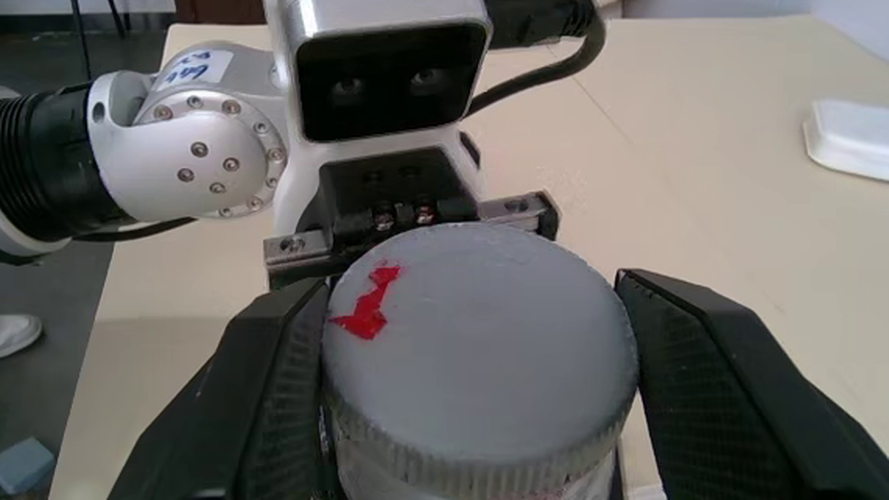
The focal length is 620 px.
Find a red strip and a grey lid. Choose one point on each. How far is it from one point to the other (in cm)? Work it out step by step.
Red strip: pixel (366, 323), depth: about 9.5 cm
Grey lid: pixel (491, 390), depth: about 8.5 cm
Gap in the image plane: about 2.0 cm
Depth gap = 9.5 - 8.5 = 1.0 cm
Straight-line distance = sqrt(gap in the image plane^2 + depth gap^2) = sqrt(2.0^2 + 1.0^2) = 2.2 cm
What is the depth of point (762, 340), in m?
0.071
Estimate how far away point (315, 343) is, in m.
0.091
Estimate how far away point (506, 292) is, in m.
0.099
